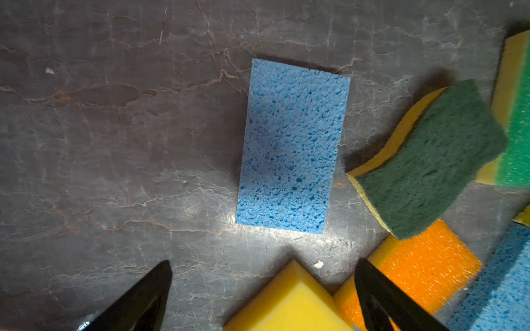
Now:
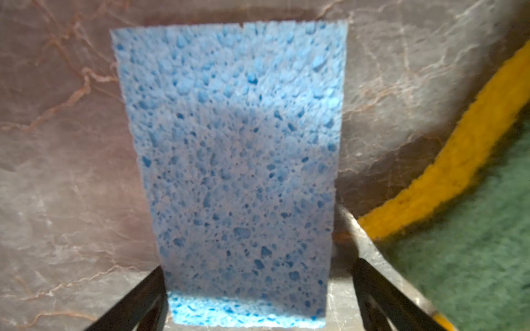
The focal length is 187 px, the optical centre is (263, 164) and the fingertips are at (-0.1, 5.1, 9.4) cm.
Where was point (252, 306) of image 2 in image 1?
[285, 215]
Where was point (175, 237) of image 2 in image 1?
[253, 164]
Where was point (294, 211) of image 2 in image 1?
[317, 158]
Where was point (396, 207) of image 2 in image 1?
[365, 166]
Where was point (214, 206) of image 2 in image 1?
[278, 149]
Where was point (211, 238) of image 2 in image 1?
[272, 168]
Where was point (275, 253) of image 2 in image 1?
[304, 181]
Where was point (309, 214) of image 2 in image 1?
[324, 161]
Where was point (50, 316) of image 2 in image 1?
[136, 223]
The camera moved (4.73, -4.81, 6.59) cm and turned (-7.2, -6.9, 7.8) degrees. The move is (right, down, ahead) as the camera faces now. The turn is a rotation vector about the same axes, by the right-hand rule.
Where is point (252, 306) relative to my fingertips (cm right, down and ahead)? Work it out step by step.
Match in image 1: (285, 215)
Lens distortion: small
With the camera's turn undone = (285, 215) rotated by (7.2, 6.9, -7.8) degrees = (313, 186)
Shift in y = 186 - 306 = -120 px
Pixels from centre = 186 - 164 = 22 px
Depth = (focal length * move down - pixels from centre * move ahead) / shift = (187 * (-4.81) - 22 * 6.59) / (-120) = (-899.47 - 144.98) / (-120) = -1044.45 / (-120) = 8.7 cm
Right of the camera: about -0.5 cm
Down from the camera: about 6.2 cm
Offset = (right, down, depth) - fingertips = (-0.5, 6.2, 8.7) - (-0.1, 5.1, 9.4) = (-0.4, 1.1, -0.7) cm
Between the fingers? yes
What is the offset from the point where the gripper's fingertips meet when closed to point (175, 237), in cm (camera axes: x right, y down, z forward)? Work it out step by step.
Match in image 1: (253, 164)
Lens distortion: small
With the camera's turn undone = (253, 164) rotated by (7.2, 6.9, -7.8) degrees = (274, 140)
Shift in x = 274 - 175 = 99 px
Pixels from centre = 274 - 263 = 11 px
Depth = (focal length * move right - pixels from centre * move ahead) / shift = (187 * 4.73 - 11 * 6.59) / 99 = (884.51 - 72.49) / 99 = 812.02 / 99 = 8.2 cm
Right of the camera: about -3.8 cm
Down from the camera: about 3.0 cm
Offset = (right, down, depth) - fingertips = (-3.8, 3.0, 8.2) - (-0.1, 5.1, 9.4) = (-3.7, -2.1, -1.2) cm
Between the fingers? no
